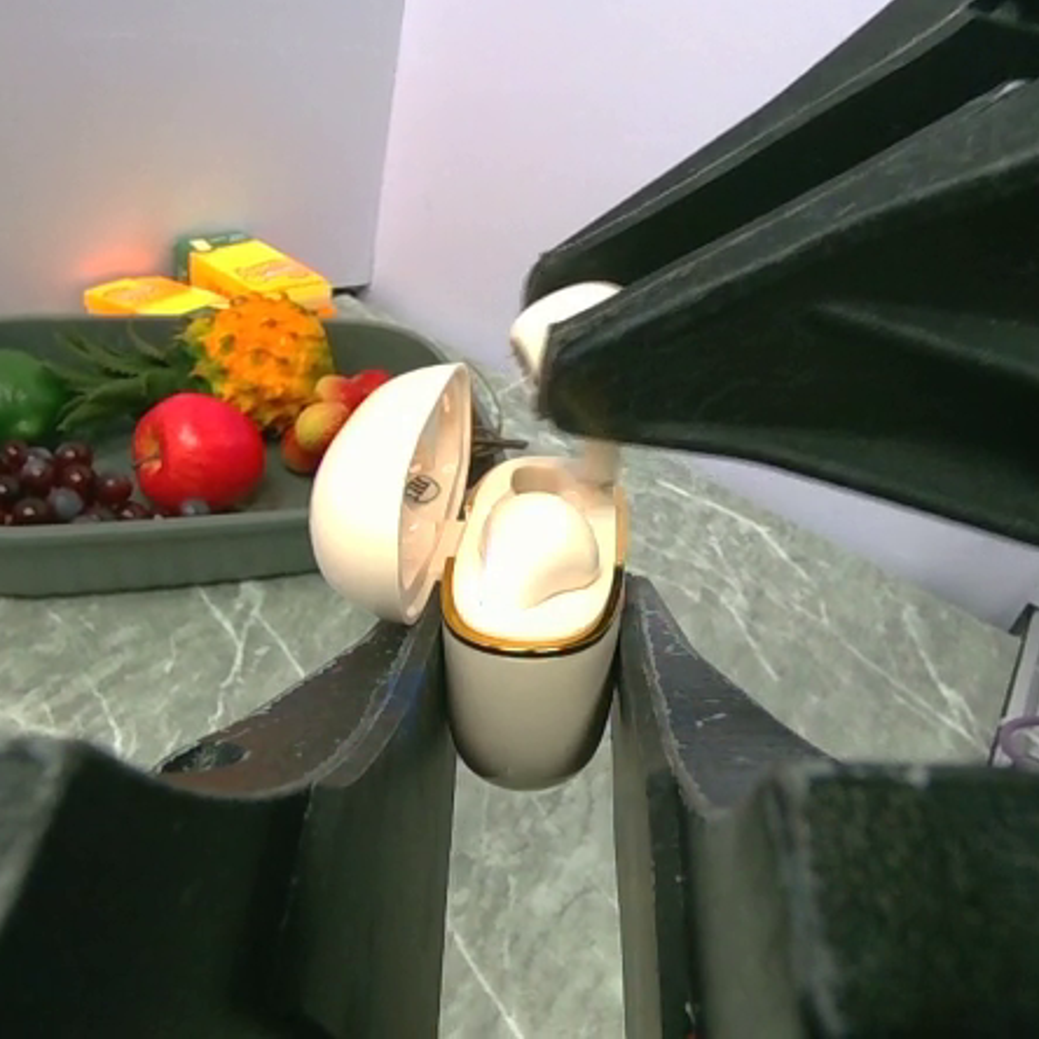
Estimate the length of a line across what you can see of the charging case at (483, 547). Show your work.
True size ≈ 4.8 cm
Endpoints: (370, 398), (605, 707)
Size in the image = √((605 − 370)² + (707 − 398)²) = 388 px
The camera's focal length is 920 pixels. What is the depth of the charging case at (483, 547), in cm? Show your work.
Distance = focal length × true size / size in the image = 920 × 4.8 / 388 = 11.4 cm
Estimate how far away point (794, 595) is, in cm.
68.8
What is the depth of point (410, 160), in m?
0.90
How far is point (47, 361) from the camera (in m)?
0.63
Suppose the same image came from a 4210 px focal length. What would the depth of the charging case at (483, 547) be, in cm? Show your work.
Distance = focal length × true size / size in the image = 4210 × 4.8 / 388 = 52.1 cm
